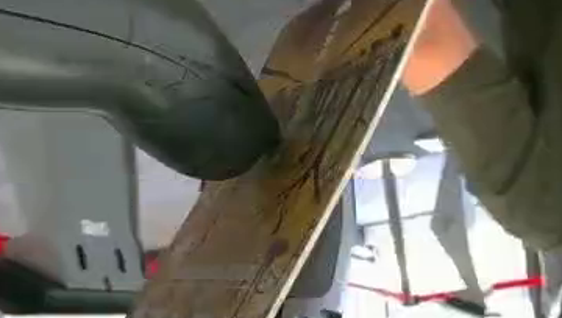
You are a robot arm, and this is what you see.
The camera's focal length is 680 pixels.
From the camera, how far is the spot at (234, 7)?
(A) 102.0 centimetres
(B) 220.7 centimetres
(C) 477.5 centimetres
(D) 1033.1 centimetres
B
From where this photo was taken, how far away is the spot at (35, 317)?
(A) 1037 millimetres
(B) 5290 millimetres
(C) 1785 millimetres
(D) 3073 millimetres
A
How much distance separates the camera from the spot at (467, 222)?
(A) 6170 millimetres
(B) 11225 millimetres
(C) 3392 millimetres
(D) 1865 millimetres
C
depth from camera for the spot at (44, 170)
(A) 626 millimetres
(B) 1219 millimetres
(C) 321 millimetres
B
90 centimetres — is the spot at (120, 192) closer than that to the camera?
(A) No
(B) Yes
A
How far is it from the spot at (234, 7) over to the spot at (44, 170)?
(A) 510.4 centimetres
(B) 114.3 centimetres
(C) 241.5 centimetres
B
